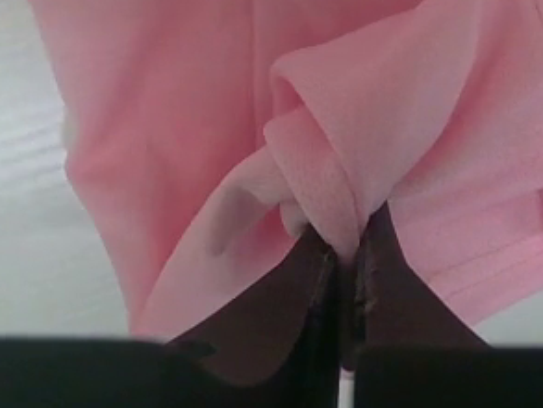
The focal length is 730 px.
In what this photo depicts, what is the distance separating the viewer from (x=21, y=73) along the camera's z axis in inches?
7.83

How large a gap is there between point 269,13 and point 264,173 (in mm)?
84

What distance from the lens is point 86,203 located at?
22.1 centimetres

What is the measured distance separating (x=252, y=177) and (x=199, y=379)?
98 millimetres

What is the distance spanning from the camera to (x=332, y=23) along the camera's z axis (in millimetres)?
210

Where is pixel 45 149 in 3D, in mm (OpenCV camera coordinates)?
(-62, -16, 212)

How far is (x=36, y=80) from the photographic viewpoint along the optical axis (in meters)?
0.20

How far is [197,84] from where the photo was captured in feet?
0.69

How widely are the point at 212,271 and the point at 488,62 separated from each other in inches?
2.97

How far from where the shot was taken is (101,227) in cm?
22.5

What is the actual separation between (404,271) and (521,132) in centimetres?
5.3

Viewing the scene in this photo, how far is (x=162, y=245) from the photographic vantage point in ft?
0.75

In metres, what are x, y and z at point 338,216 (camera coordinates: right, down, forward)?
(0.011, 0.002, 0.124)

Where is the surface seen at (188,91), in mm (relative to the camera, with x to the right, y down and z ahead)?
(-23, -32, 210)

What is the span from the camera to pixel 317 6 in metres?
0.21

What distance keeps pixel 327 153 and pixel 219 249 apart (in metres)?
0.05

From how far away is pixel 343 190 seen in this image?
0.12 m

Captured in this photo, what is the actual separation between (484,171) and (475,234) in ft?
0.07
